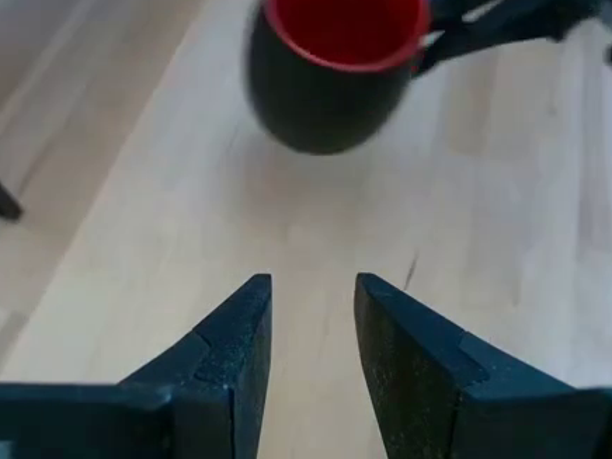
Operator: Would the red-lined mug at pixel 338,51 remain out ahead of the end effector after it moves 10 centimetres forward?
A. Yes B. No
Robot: A
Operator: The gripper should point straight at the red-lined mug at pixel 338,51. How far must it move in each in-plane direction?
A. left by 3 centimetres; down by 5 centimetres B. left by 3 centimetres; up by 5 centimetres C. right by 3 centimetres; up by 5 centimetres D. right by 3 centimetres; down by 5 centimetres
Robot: C
